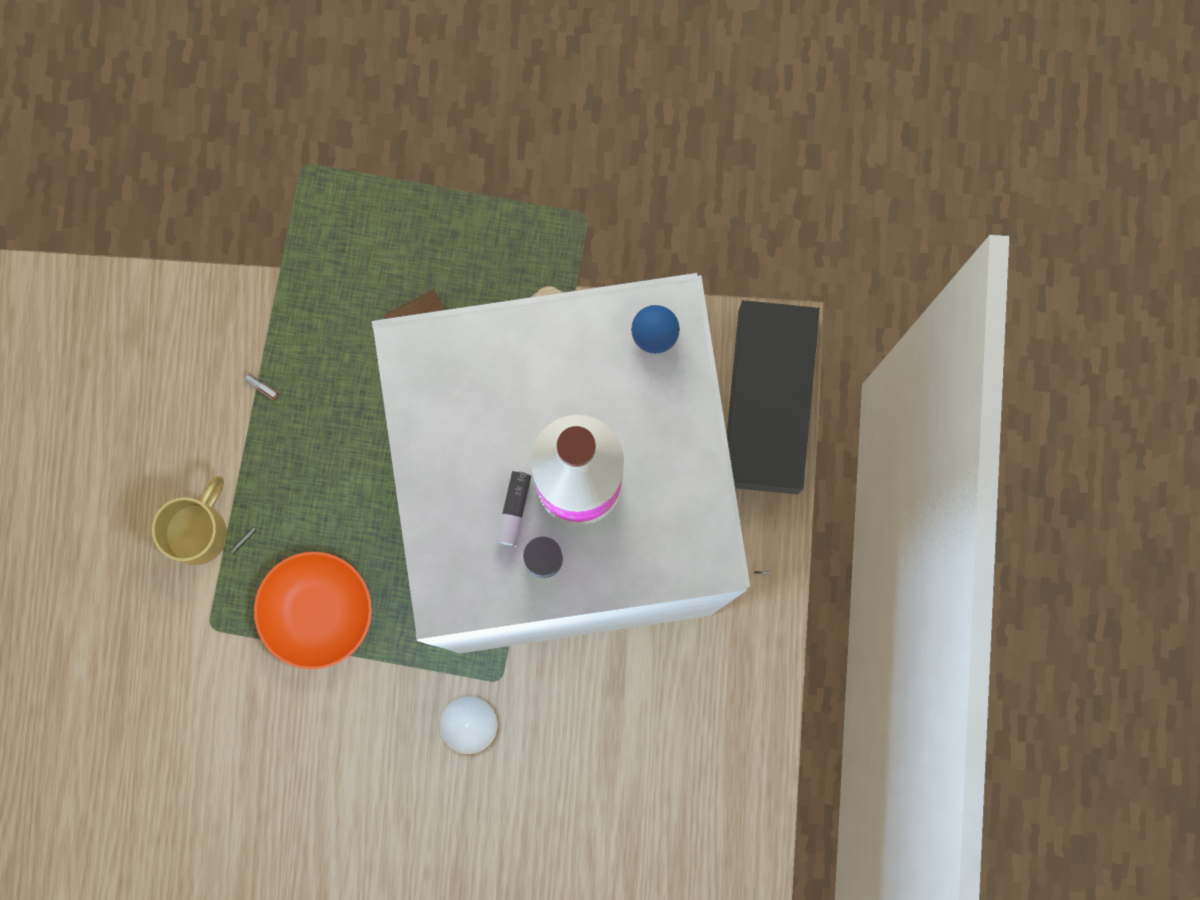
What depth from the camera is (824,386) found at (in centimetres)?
333.9

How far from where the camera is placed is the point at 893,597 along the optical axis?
9.250ft

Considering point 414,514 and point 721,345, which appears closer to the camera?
point 414,514

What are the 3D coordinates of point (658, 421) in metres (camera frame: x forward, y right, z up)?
(1.981, 0.053, 0.026)

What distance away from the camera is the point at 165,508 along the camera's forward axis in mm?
2529

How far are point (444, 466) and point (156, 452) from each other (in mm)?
742

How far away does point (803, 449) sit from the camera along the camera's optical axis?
253.9cm

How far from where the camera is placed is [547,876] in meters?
2.56

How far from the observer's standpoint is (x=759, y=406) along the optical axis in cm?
254.5

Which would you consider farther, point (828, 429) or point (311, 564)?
point (828, 429)

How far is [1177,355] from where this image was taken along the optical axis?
10.977 feet

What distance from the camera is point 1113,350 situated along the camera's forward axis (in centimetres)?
334.6

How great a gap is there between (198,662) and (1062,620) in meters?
1.37

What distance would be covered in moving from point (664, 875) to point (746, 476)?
0.47 meters

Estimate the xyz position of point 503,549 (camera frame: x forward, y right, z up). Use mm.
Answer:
(1967, -86, -89)

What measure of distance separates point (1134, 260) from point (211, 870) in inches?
66.64
